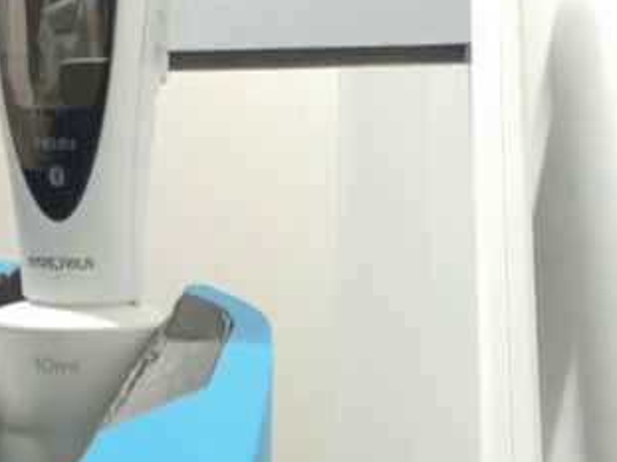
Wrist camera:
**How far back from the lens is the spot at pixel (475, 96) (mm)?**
around 327 mm

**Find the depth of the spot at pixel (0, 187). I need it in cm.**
around 119.1 cm

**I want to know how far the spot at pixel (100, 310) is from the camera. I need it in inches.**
around 4.8 in

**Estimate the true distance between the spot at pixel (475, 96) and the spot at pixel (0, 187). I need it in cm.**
around 98.7 cm

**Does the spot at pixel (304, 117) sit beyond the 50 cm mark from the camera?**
yep

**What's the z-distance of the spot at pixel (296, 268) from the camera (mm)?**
around 1088 mm

